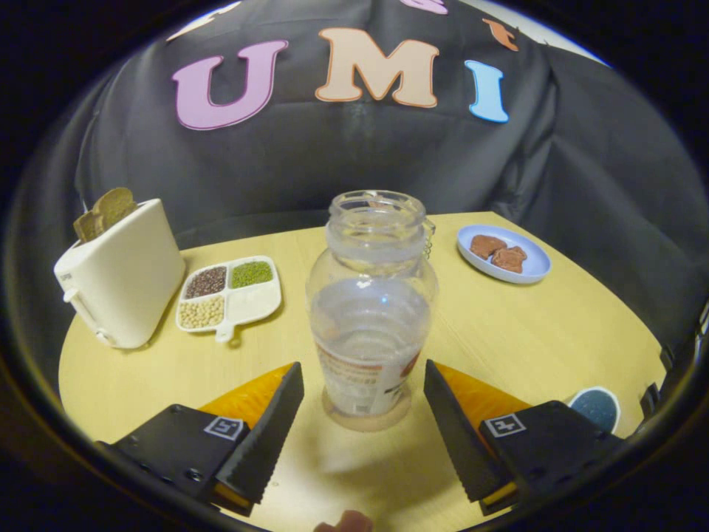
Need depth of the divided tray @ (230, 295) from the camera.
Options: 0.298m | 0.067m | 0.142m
0.298m
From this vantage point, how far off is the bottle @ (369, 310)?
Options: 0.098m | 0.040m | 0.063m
0.098m
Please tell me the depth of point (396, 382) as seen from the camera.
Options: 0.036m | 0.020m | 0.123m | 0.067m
0.123m
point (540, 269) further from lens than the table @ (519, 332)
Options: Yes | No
Yes
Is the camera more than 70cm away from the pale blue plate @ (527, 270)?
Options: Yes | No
No
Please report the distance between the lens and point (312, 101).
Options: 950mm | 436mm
436mm
